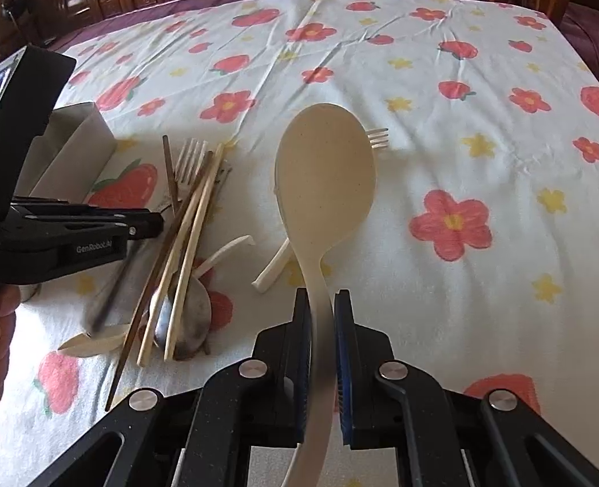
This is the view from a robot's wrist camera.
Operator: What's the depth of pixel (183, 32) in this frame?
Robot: 49.9 centimeters.
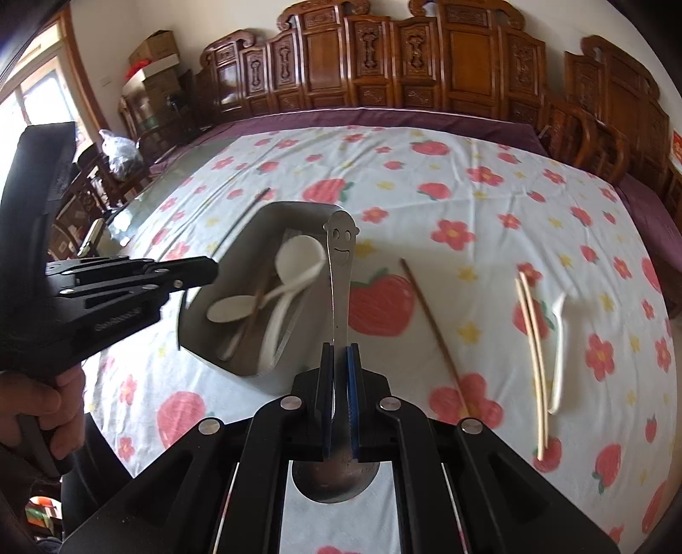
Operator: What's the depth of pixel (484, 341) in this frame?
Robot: 21.9 centimeters.
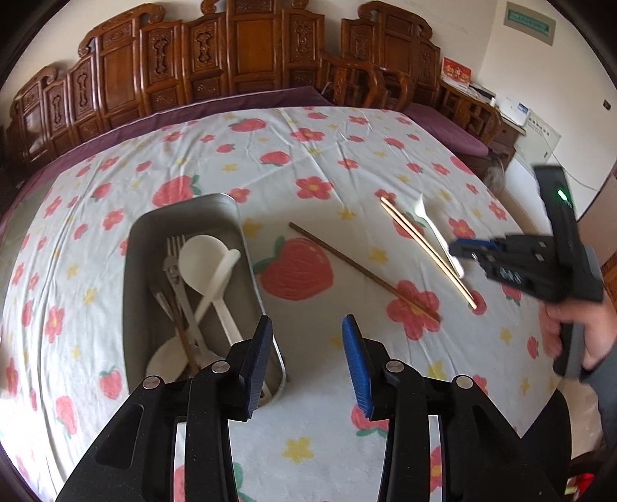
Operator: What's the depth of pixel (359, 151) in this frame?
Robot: 40.9 centimeters.
